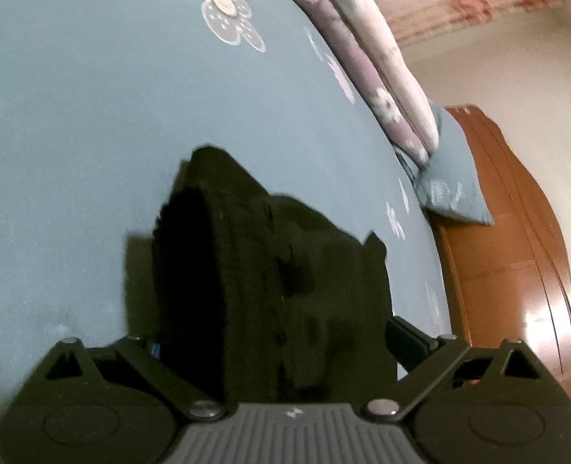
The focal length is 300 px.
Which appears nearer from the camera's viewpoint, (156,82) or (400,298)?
(156,82)

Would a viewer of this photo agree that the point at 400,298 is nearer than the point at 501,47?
Yes

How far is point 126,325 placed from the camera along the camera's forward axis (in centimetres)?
11.3

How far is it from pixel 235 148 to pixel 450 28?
253.3 cm

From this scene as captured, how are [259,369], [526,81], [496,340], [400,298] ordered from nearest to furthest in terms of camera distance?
[259,369] → [400,298] → [496,340] → [526,81]

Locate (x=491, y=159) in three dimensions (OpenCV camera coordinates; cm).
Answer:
(108.0, -39.7, 129.9)

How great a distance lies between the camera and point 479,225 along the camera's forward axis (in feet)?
3.80

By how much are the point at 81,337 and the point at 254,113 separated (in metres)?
0.23

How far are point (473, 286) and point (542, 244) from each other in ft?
1.36

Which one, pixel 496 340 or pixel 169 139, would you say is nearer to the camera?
pixel 169 139

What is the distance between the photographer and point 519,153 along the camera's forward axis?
1.32m

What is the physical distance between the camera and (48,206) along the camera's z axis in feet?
0.32

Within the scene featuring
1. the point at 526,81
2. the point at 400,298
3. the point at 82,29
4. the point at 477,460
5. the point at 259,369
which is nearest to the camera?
the point at 477,460

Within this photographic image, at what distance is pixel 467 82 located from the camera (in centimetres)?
174.5

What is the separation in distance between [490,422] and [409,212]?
0.88 m

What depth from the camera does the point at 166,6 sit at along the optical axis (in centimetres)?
19.9

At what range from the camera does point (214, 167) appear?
16.1 centimetres

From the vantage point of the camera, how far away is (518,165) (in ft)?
4.02

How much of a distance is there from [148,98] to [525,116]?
2102 millimetres

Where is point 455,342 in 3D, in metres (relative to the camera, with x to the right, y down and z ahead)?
(0.059, 0.038, 0.089)

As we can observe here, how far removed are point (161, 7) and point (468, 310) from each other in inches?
50.05

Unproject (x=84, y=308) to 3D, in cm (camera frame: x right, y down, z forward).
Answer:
(-8.1, 2.9, 10.0)

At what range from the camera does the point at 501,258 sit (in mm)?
1041
